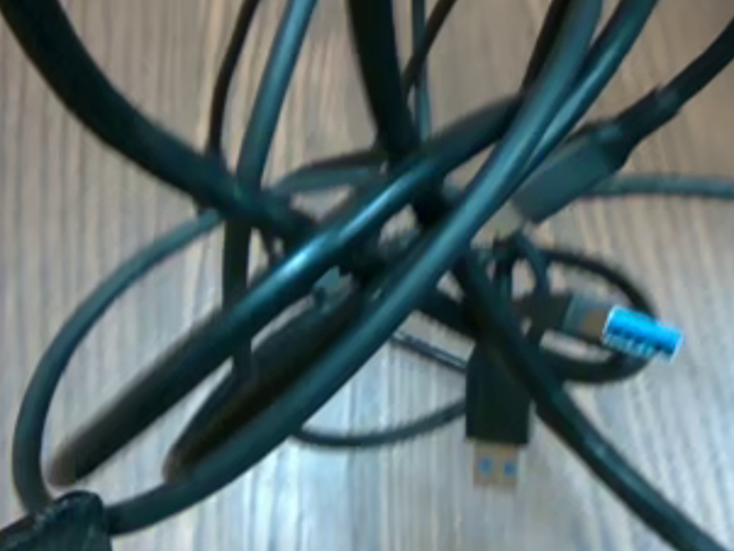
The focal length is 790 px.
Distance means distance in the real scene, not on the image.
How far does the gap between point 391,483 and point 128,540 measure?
11.1 centimetres

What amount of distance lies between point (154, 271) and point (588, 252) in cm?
20.0

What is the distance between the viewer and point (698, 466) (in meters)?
0.328

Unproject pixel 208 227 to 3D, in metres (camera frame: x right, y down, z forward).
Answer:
(-0.072, -0.022, 0.380)

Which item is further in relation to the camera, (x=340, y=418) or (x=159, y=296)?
(x=159, y=296)

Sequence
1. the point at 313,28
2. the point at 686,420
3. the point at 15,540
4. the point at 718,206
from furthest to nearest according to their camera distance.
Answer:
1. the point at 313,28
2. the point at 718,206
3. the point at 686,420
4. the point at 15,540

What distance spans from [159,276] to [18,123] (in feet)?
0.359

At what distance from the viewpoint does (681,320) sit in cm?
34.6

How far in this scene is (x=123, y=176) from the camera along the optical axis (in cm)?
39.2

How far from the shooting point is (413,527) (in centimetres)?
33.4

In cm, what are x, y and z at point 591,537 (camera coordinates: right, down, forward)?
(9.4, 11.0, 32.5)

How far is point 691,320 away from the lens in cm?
34.6

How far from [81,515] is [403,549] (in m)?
0.259

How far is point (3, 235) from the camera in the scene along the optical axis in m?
0.389

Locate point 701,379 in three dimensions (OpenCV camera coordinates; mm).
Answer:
(149, 46, 338)

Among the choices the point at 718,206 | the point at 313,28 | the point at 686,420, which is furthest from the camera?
the point at 313,28

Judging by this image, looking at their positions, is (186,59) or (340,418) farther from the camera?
(186,59)

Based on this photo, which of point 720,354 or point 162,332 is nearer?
point 720,354

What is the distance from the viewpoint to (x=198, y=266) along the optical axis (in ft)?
1.232

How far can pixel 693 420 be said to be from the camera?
0.333 metres

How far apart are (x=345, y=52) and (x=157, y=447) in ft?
0.677

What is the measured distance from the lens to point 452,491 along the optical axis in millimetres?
336

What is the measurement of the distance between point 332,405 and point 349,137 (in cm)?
12.9
